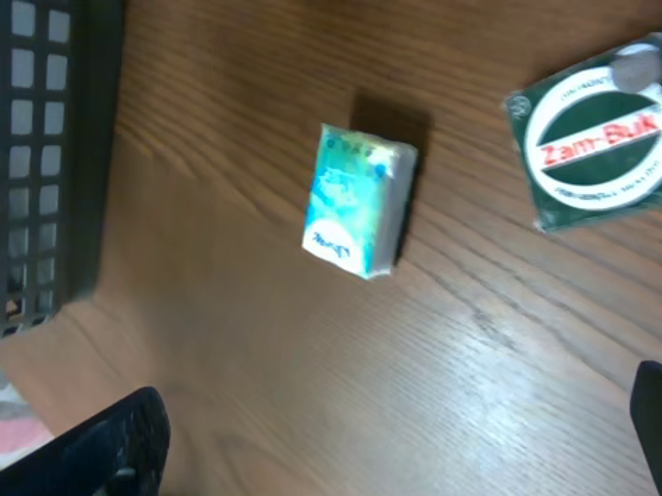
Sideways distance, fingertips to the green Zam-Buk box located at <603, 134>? 85 millimetres to the right
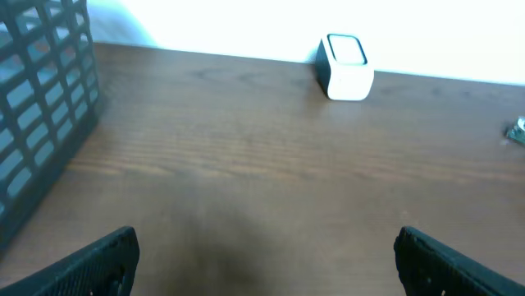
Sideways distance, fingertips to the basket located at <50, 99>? 205 millimetres to the left
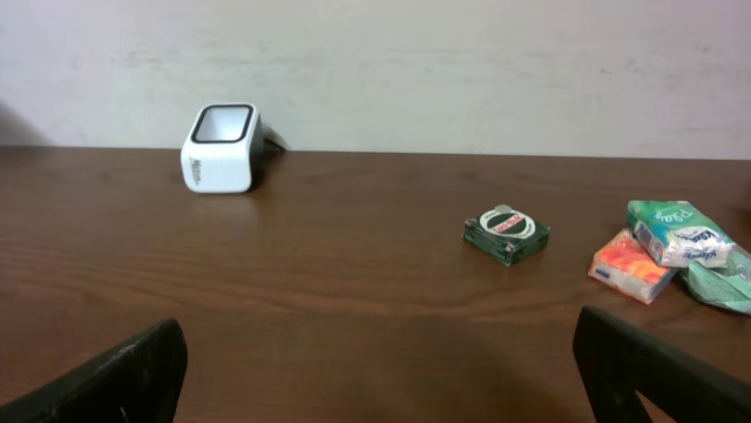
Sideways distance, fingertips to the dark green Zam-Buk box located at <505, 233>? 132 millimetres to the right
